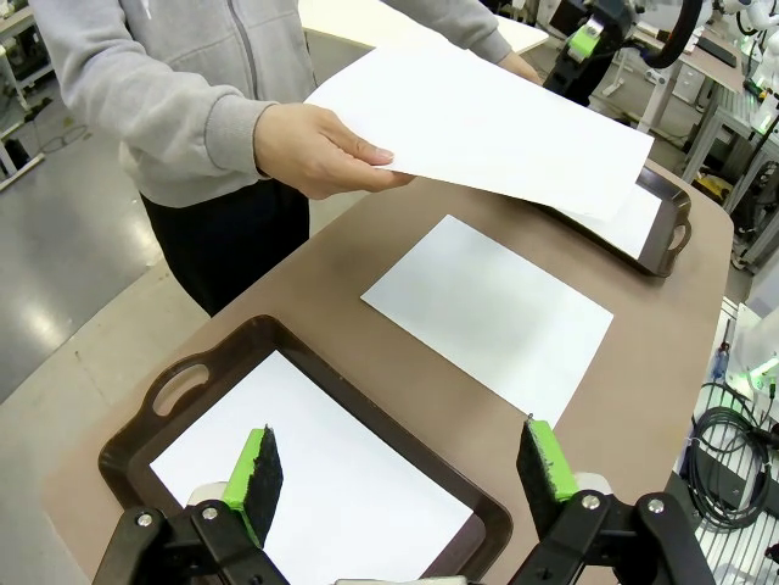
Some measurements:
[request] Give me a length estimate for the sheet at x=513, y=326. [m]
[reply] 0.296
